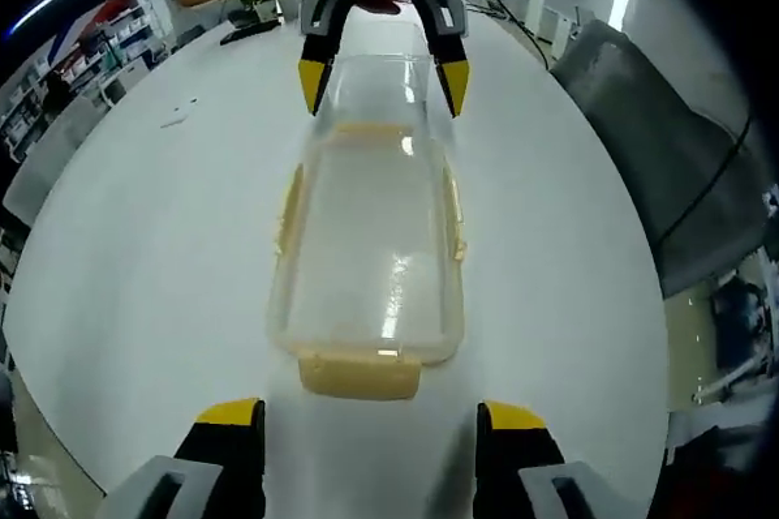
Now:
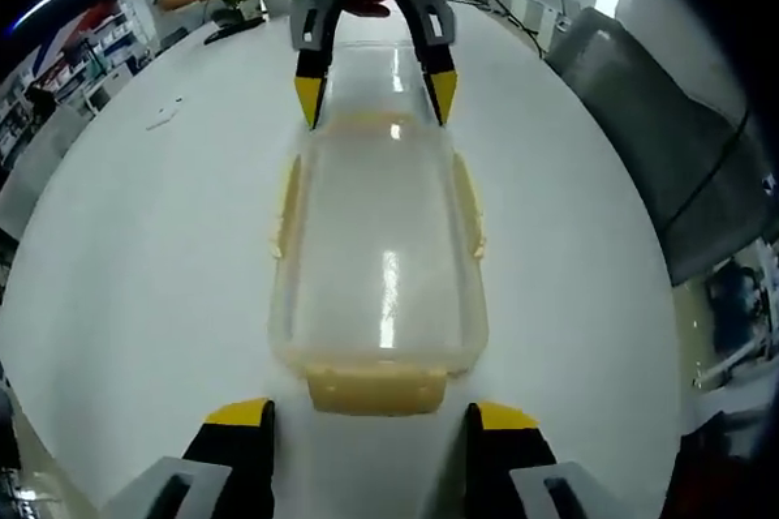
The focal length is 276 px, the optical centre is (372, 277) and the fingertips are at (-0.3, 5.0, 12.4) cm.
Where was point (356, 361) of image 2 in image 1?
[346, 350]
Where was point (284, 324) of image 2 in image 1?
[280, 315]
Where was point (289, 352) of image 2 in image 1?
[284, 341]
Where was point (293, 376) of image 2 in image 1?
[290, 362]
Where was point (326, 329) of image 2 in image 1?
[320, 320]
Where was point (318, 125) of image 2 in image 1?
[320, 124]
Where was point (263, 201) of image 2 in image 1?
[269, 203]
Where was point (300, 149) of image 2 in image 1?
[304, 156]
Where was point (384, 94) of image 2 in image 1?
[389, 103]
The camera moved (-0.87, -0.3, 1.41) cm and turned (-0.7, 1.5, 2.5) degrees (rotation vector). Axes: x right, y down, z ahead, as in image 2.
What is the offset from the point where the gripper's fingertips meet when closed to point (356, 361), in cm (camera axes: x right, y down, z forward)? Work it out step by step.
Same point in image 1: (346, 350)
Lens distortion: small
Corrected for the turn = (346, 350) rotated by (0.7, -1.5, -2.5) degrees = (342, 348)
Parallax in x = 342 - 356 = -14 px
Pixels from centre = 342 - 372 = -30 px
Depth = (focal length · move right - pixels from centre · move ahead) / parallax = (276 · (-0.87) - (-30) · 1.41) / (-14) = (-240.12 - (-42.3)) / (-14) = -197.82 / (-14) = 14.1 cm
Right of the camera = (x - centre x) · depth / focal length = (356 - 372) · 14.1 / 276 = -0.8 cm
Down from the camera = (y - centre y) · depth / focal length = (361 - 277) · 14.1 / 276 = 4.3 cm
Offset = (right, down, depth) - fingertips = (-0.8, 4.3, 14.1) - (-0.3, 5.0, 12.4) = (-0.5, -0.7, 1.7) cm
If I closed now, would that point be between the fingertips? no
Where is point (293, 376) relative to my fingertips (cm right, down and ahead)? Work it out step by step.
Same point in image 1: (290, 362)
Lens distortion: too large to triangulate
Depth ≈ 13.2 cm
Right of the camera ≈ -4.1 cm
Down from the camera ≈ 5.1 cm
Offset = (right, down, depth) - fingertips = (-4.1, 5.1, 13.2) - (-0.3, 5.0, 12.4) = (-3.8, 0.1, 0.8) cm
If I closed now, would that point be between the fingertips? maybe
